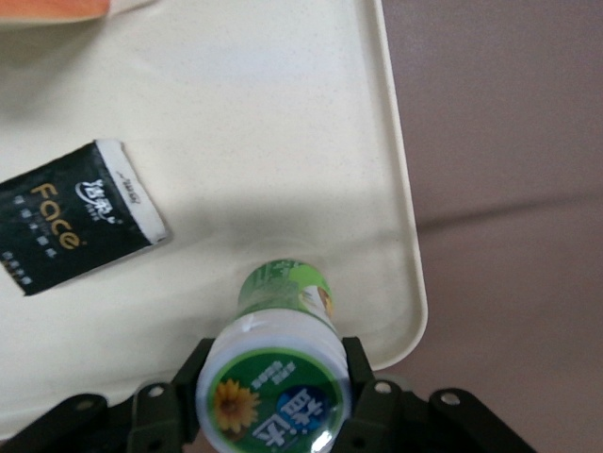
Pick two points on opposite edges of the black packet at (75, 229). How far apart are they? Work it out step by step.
Real span ≈ 5.2 cm
Edges: (46, 164), (94, 269)
Apparent span = √((94 - 46)² + (269 - 164)²) = 115 px
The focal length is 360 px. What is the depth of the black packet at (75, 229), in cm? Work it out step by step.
Depth = focal length × real span / apparent span = 360 × 5.2 / 115 = 16.3 cm
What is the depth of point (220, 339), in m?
0.13
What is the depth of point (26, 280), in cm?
17.6
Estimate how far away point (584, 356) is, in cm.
21.8
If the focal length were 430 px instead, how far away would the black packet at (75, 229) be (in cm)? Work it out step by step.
Depth = focal length × real span / apparent span = 430 × 5.2 / 115 = 19.4 cm
